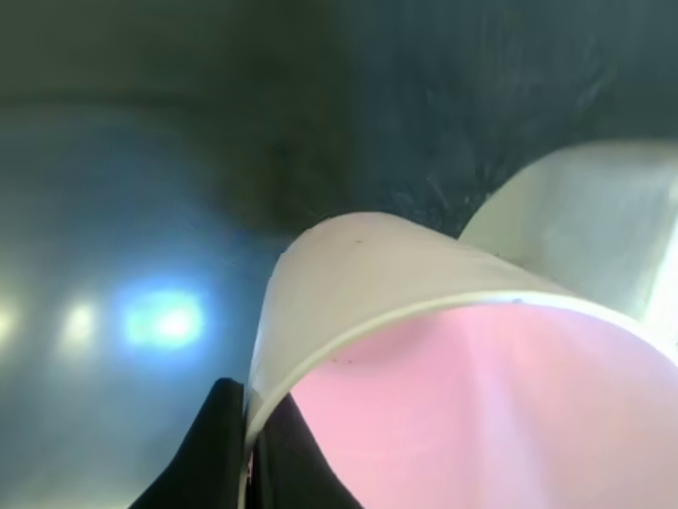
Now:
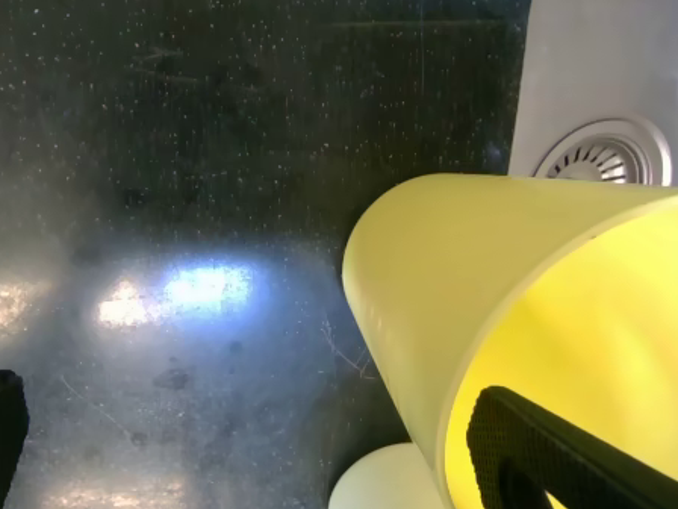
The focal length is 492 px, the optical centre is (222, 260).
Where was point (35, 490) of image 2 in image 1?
out of view
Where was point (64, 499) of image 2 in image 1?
out of view
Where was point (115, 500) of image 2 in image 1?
out of view
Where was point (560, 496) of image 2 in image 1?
on the gripper
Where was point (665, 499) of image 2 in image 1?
on the gripper
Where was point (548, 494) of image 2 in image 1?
on the gripper
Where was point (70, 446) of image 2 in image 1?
out of view
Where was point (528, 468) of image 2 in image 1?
on the gripper
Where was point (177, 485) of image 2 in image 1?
out of view
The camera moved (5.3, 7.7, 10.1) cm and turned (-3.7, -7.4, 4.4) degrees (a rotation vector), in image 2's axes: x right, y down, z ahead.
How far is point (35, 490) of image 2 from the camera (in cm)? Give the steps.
In image 1: out of view, so can't triangulate
Depth by eye: about 16.6 cm
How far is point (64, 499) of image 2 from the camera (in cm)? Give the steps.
In image 1: out of view, so can't triangulate
Depth by eye: about 16.8 cm
